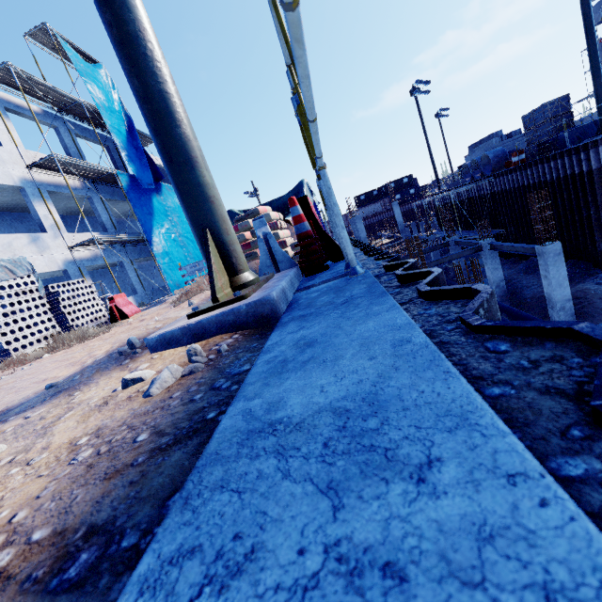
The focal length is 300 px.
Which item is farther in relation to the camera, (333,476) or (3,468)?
(3,468)

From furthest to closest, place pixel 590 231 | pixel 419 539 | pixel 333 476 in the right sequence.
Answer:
pixel 590 231 > pixel 333 476 > pixel 419 539

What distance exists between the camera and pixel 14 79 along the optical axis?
1417 cm

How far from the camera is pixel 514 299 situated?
1755cm

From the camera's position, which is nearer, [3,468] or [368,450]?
[368,450]

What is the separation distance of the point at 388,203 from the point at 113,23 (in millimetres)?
64229

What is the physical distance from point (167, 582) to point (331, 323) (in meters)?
0.99

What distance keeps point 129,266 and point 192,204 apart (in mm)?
19228

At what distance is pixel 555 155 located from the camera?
15922 mm

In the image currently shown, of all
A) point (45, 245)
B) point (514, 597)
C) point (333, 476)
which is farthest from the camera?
point (45, 245)

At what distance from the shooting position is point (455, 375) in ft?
2.10

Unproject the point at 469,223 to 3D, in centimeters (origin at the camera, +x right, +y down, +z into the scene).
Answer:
(1561, -717, 2783)

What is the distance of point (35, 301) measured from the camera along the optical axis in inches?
332

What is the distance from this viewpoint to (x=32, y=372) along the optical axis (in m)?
4.45

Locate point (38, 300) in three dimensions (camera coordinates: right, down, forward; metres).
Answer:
(-7.38, -0.01, 8.45)

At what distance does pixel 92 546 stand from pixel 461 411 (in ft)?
2.43

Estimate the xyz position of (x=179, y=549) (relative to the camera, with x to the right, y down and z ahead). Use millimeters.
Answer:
(-190, 387, 469)

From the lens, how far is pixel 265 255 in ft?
12.4

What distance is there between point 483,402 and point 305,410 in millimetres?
373

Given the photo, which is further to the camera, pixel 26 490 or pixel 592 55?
pixel 592 55

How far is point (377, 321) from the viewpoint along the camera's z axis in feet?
3.70

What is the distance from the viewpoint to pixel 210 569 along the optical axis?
419 mm

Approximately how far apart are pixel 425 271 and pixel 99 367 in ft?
7.55
